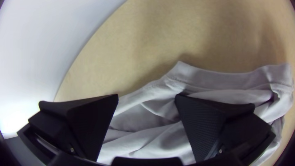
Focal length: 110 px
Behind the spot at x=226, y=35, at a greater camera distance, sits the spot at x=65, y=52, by 4.0 inches.
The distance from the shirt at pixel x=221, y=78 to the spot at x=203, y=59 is 1.2 inches.
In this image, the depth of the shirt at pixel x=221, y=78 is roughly 3.6 inches.
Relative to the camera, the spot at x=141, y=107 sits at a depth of 4.9 inches.
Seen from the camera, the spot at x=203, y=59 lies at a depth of 4.1 inches.
